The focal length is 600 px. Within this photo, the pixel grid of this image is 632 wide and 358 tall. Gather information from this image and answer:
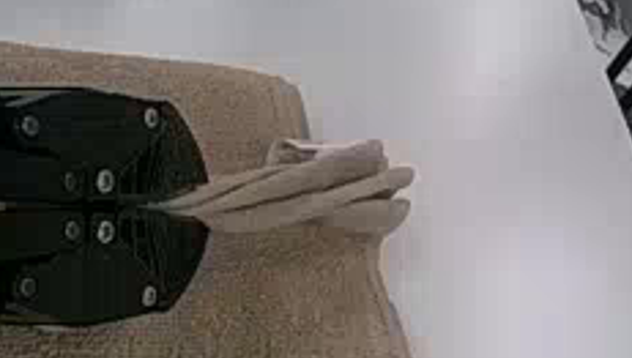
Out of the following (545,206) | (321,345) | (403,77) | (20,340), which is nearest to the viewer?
(20,340)

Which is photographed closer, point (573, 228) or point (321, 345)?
point (321, 345)

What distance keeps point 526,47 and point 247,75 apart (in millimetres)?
318

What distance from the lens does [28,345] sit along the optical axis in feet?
0.736

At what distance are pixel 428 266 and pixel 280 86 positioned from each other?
13.3 cm

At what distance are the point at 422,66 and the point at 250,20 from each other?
0.441ft

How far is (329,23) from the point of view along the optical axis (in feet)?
1.524

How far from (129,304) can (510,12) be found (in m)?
0.526

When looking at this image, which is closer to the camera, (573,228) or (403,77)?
(573,228)

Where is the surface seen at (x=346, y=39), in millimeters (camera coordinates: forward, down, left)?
(456, -105, -24)

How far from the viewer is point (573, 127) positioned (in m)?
0.476

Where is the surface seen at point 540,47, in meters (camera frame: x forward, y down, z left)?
(0.557, -0.128, -0.218)

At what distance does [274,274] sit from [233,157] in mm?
76

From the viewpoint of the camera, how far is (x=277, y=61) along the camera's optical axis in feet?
1.342

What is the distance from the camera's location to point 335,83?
16.28 inches

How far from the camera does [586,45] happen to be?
1.955ft

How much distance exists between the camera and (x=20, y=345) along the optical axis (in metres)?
0.224

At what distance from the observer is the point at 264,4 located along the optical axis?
453mm

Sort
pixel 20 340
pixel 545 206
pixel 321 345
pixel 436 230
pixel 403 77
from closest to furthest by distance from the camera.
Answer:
pixel 20 340 → pixel 321 345 → pixel 436 230 → pixel 545 206 → pixel 403 77

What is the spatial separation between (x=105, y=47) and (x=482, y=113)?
10.31 inches

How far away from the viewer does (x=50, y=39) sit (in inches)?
14.08

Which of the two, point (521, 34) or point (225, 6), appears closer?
point (225, 6)

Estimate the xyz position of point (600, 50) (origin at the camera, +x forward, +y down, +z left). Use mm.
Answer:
(2736, -631, -1381)
